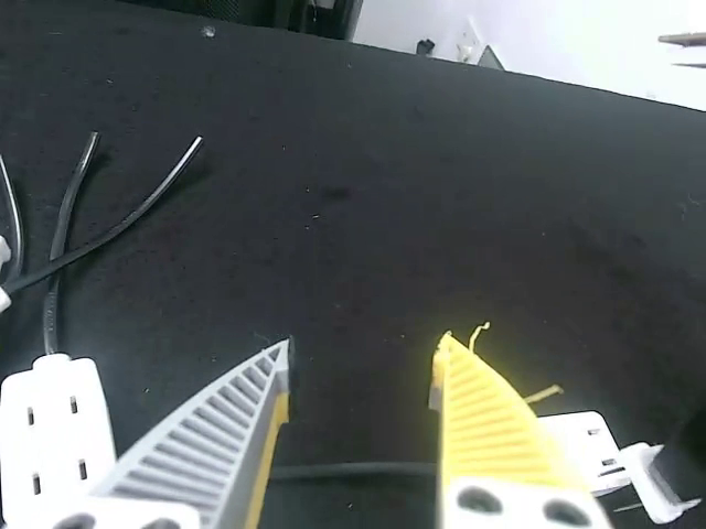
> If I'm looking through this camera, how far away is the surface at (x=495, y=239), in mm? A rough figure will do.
300
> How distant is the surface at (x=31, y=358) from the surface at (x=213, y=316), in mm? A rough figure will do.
70
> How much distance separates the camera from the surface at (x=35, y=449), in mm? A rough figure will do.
158
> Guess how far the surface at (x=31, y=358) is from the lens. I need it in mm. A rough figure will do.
194
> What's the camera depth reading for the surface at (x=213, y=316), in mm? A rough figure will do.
223
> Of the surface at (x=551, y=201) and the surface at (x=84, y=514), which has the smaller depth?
surface at (x=84, y=514)
